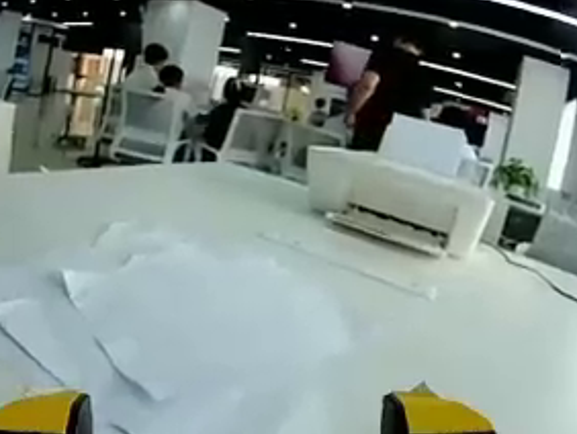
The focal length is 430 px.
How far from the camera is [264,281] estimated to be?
0.530 metres

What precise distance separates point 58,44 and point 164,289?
547.1 centimetres

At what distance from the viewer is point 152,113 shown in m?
3.073

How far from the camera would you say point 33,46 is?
446.8 cm

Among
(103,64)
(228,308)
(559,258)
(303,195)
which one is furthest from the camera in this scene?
(103,64)

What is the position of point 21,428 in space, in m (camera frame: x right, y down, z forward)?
(-0.058, 0.049, 0.074)

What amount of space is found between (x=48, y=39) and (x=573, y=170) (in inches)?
287.23

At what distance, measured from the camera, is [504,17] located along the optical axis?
4380 millimetres

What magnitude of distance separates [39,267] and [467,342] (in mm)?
501

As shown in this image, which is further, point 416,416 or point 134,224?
point 134,224

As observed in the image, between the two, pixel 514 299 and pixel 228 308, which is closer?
pixel 228 308

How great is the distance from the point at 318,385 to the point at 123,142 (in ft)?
10.079

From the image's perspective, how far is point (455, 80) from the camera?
536.8 cm

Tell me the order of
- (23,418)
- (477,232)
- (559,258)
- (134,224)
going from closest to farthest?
(23,418) → (134,224) → (477,232) → (559,258)

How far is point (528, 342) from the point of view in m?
0.519

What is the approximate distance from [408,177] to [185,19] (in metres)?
4.952

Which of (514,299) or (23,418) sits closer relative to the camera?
(23,418)

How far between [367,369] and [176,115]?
300.0 cm

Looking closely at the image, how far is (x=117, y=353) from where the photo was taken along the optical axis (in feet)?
1.018

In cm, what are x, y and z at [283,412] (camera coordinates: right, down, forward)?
(-0.1, 14.5, 29.7)

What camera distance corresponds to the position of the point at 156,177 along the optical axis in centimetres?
95.3

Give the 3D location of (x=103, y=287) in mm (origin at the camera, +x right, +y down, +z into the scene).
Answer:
(-185, 73, 402)

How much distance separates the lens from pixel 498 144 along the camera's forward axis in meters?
5.313
